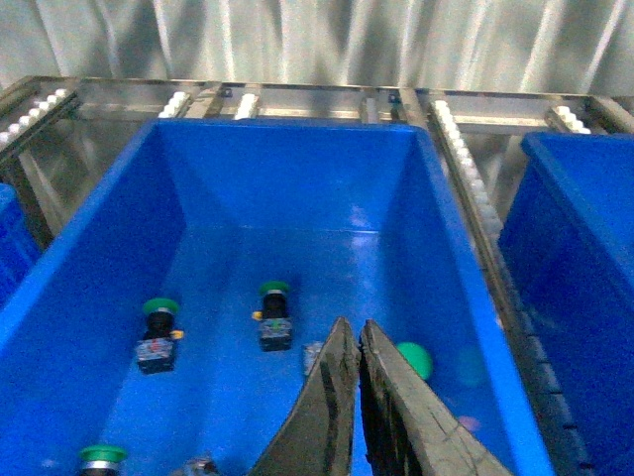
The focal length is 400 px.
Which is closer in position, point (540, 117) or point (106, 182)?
point (106, 182)

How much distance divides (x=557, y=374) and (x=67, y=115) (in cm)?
105.8

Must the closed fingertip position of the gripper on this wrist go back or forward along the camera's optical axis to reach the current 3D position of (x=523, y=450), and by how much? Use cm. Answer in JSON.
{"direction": "forward", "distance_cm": 11.3}

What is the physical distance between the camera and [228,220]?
61.3 cm

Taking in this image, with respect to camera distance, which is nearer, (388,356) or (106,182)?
(388,356)

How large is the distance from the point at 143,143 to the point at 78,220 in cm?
15.5

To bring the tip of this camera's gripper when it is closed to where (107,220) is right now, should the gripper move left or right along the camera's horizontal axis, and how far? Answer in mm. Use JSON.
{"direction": "left", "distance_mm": 223}

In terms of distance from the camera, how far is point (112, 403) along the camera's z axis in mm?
400

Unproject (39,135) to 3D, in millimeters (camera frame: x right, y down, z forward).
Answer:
(-607, -237, 857)

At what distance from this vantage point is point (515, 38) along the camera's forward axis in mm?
912

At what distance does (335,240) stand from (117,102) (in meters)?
0.677

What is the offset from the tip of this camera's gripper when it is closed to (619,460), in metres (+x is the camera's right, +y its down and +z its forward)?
(0.236, 0.154, 0.216)

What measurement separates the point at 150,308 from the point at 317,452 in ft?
1.470

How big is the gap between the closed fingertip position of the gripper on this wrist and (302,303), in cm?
41.0

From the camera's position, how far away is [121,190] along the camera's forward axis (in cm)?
43.4

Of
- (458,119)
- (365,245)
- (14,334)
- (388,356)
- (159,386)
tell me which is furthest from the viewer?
(458,119)

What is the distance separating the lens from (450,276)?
0.357 m

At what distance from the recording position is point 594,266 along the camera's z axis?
359 millimetres

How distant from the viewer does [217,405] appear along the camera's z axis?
1.320ft

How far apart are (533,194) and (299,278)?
315 millimetres

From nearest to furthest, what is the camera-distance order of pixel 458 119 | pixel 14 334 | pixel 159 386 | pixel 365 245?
1. pixel 14 334
2. pixel 159 386
3. pixel 365 245
4. pixel 458 119

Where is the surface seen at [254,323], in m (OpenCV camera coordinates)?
(-0.076, 0.097, 0.480)

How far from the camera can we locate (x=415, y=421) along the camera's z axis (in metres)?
0.066

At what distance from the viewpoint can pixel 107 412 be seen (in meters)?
0.390

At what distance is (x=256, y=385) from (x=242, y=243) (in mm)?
237

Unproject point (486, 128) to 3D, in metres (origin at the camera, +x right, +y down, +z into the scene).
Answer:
(0.397, -0.269, 0.916)

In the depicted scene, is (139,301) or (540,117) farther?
(540,117)
